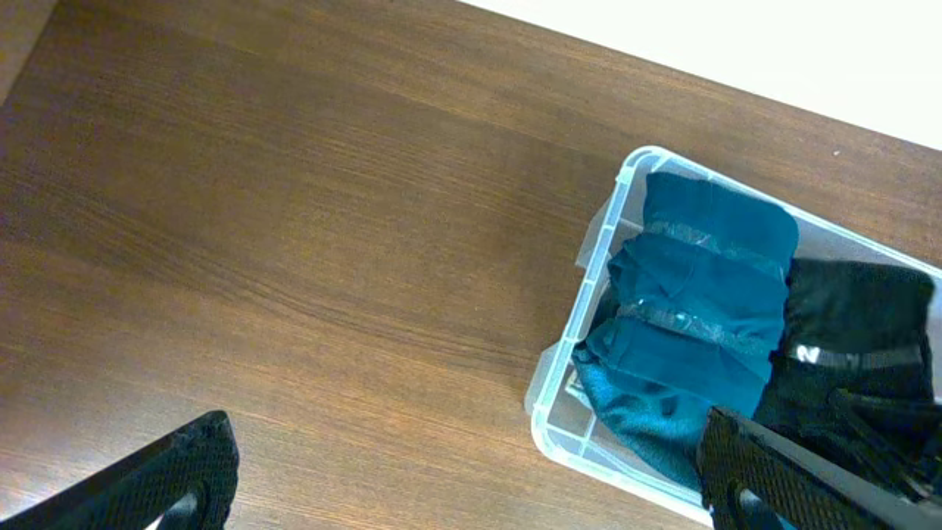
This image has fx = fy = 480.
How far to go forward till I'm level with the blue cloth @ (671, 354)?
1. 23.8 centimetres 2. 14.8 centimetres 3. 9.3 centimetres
1.
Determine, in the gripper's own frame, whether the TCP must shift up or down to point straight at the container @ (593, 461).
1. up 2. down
2.
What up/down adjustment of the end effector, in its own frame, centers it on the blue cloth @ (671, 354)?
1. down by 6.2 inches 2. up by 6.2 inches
1.
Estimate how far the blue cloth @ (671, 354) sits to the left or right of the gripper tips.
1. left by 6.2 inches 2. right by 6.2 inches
2.
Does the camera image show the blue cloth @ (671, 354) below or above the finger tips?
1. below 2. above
2.
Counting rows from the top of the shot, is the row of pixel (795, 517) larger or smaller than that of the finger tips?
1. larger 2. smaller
1.
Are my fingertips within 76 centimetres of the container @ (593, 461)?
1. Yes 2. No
1.
